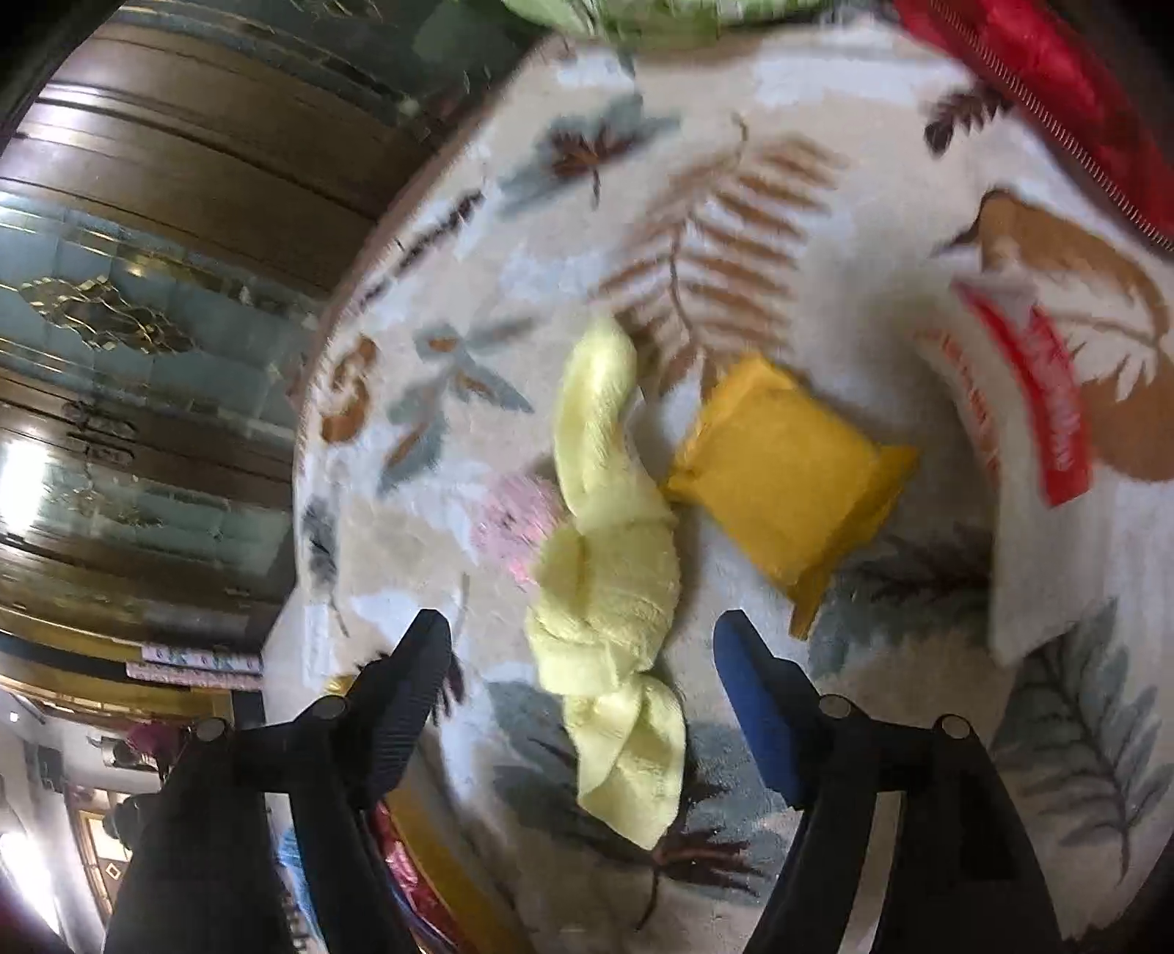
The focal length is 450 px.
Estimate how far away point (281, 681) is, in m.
1.697
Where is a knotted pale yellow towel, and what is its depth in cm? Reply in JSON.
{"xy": [610, 580], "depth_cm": 14.4}
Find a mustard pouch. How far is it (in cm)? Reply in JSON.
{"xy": [786, 478], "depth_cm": 12.0}
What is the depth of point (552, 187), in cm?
26.0
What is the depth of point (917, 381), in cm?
11.8
